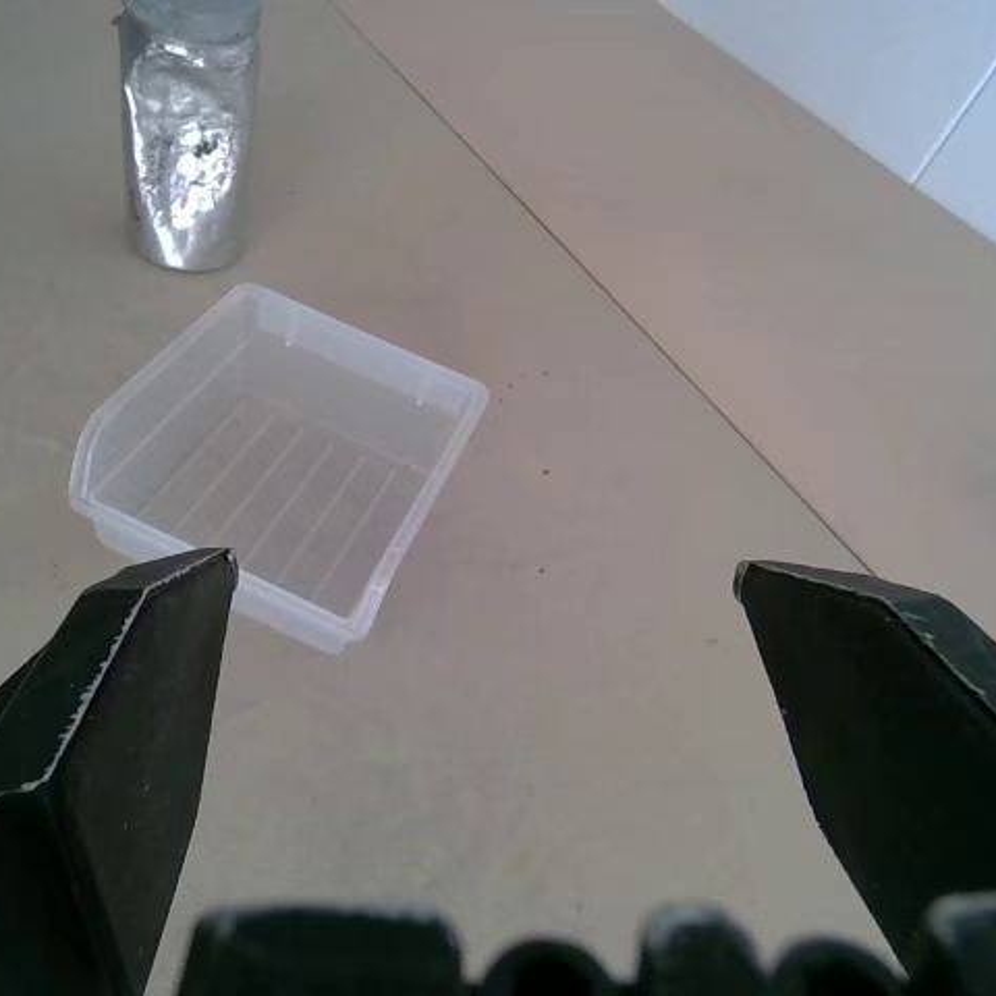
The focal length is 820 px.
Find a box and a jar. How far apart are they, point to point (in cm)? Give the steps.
Box: pixel (281, 461), depth ≈ 31.2 cm
Jar: pixel (191, 133), depth ≈ 32.2 cm
Gap across the image ≈ 13.6 cm
Depth gap = 32.2 - 31.2 = 1.0 cm
Distance = √(gap across the image² + depth gap²) = √(13.6² + 1.0²) = 13.6 cm
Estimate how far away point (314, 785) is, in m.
0.232
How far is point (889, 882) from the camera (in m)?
0.075
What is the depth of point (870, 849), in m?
0.078
